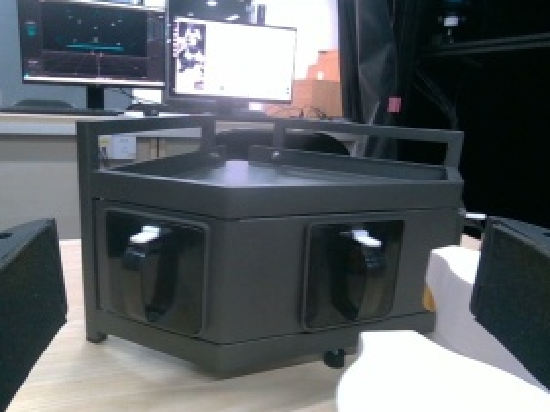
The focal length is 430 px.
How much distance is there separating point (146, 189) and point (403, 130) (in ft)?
0.980

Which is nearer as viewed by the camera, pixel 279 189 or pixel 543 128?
pixel 279 189

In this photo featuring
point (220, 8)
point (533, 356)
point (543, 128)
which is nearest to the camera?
point (533, 356)

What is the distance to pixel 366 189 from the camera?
0.281 metres

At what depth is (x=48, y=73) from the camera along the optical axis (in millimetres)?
1674

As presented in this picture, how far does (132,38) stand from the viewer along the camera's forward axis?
1.810 metres

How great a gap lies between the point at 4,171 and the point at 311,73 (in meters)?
3.286

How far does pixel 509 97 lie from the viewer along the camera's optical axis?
1473mm

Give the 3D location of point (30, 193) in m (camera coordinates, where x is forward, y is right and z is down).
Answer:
(1.451, -0.889, -0.047)

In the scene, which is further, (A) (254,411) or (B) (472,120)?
(B) (472,120)

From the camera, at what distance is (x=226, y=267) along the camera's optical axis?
24.7cm

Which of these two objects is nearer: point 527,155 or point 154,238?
point 154,238

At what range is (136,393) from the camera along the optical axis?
0.246 m

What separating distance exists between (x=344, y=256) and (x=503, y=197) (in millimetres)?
1441

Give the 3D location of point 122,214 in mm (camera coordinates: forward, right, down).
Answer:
(262, -97, 6)

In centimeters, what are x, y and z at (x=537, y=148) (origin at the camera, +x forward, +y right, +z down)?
(142.1, 80.7, -18.1)

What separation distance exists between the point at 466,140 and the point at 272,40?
3.163 ft

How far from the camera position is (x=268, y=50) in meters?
2.005

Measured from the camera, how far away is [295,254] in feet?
0.879

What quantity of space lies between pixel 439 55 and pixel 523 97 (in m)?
0.312

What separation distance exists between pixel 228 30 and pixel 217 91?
10.85 inches

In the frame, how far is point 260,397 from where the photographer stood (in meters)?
0.258

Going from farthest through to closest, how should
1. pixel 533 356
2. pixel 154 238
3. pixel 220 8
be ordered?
pixel 220 8 > pixel 154 238 > pixel 533 356
